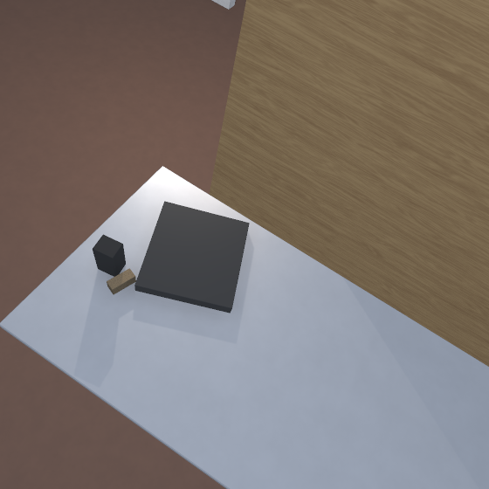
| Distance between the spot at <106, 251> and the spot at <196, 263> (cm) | 19.2 |
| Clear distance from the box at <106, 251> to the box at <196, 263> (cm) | 3.8 |
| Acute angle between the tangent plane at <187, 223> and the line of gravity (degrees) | 90 |
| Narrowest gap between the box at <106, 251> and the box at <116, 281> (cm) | 0.8 |
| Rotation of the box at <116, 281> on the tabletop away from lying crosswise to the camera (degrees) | 39 |
